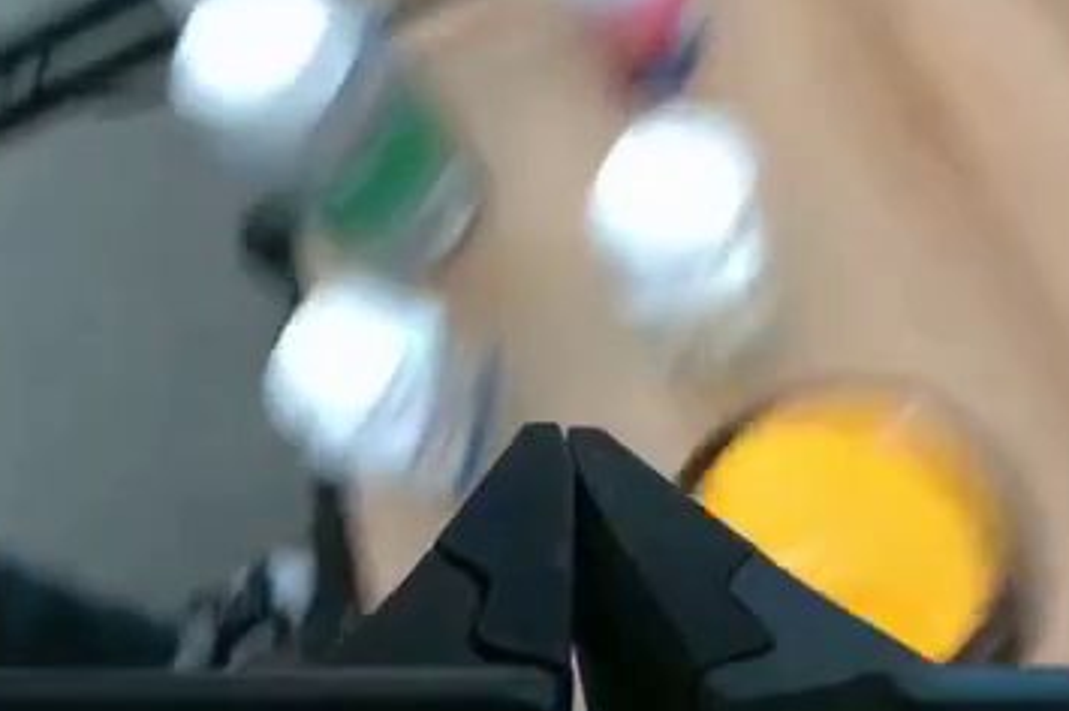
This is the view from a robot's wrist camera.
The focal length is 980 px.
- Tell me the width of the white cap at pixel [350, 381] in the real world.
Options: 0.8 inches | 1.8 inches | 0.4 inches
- 1.8 inches
